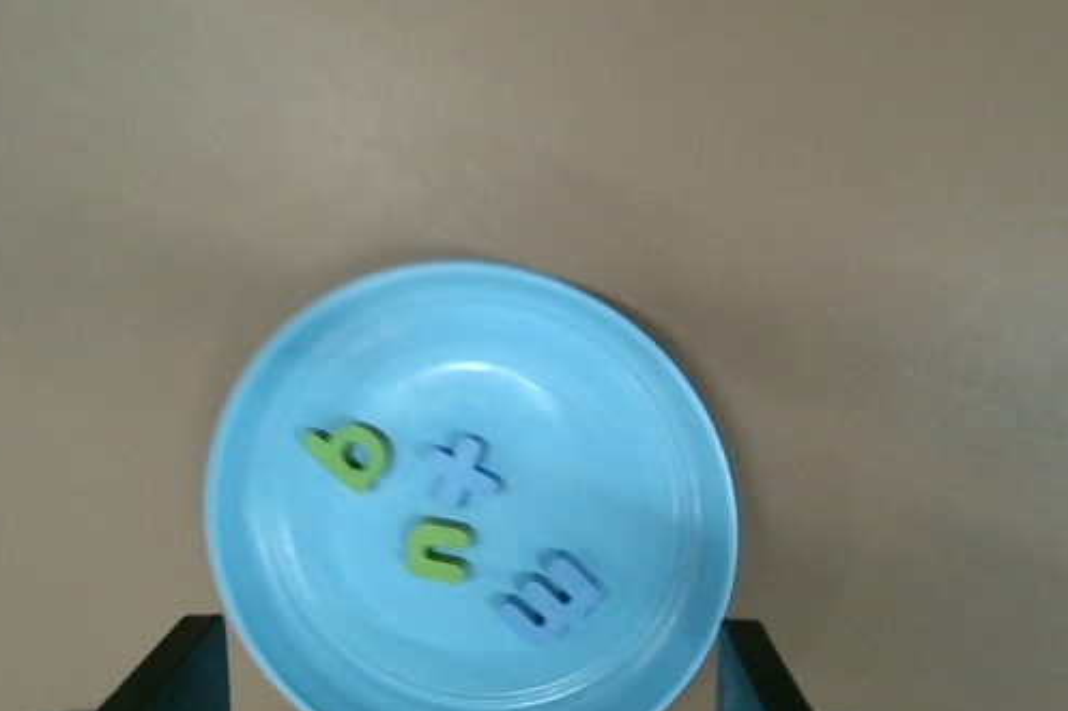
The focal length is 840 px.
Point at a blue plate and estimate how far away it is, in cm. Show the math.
Pixel: (471, 514)
Edges: (207, 520), (735, 520)
Span in pixels = 735 - 207 = 528 px
Actual span ≈ 19.6 cm
Depth = focal length · actual span / span in pixels = 840 · 19.6 / 528 = 31.2 cm
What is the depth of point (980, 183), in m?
0.293
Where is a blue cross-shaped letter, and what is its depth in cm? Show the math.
Pixel: (458, 469)
Edges: (453, 446), (471, 494)
Span in pixels = √((471 - 453)² + (494 - 446)²) = 51 px
Actual span ≈ 2.0 cm
Depth = focal length · actual span / span in pixels = 840 · 2.0 / 51 = 32.9 cm
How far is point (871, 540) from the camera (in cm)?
31.5
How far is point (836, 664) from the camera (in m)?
0.324
